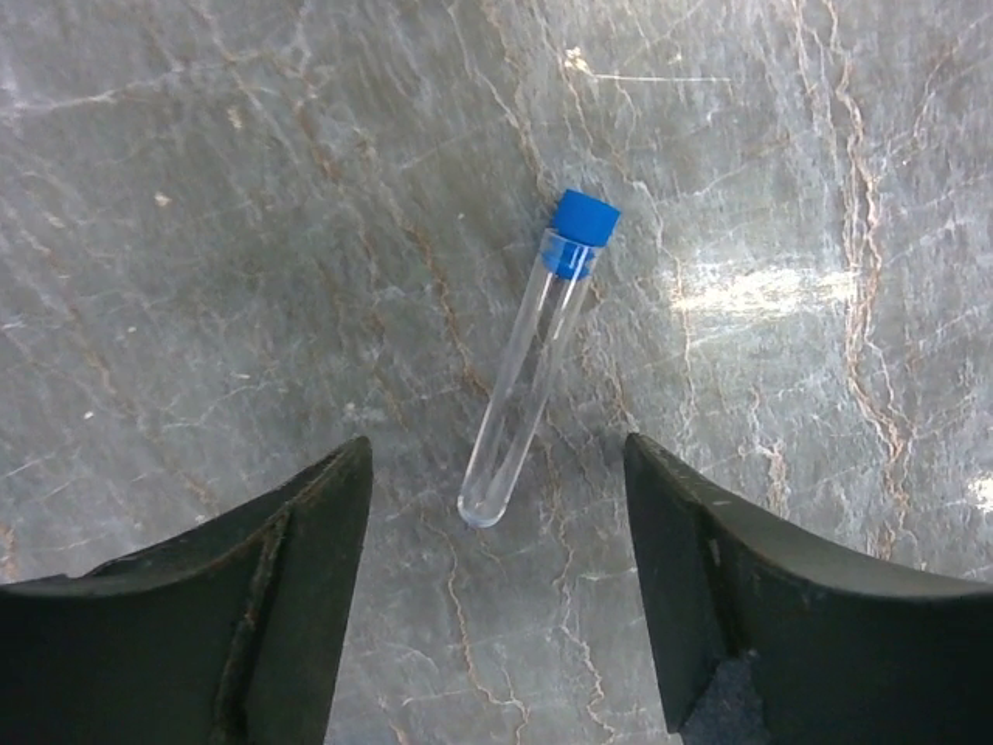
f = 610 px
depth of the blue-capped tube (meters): 0.124
